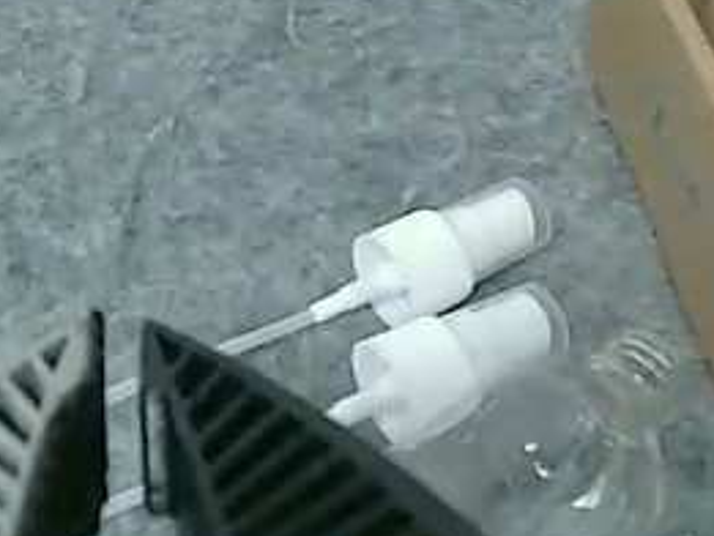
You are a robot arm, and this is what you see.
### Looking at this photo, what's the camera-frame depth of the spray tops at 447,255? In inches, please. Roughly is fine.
11

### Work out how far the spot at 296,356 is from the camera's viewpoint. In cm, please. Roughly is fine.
29

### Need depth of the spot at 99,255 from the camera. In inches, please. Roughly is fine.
12

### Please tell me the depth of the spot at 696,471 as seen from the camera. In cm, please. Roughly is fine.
27

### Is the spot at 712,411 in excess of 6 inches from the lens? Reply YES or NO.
YES

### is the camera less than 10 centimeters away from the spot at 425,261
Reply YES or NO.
NO

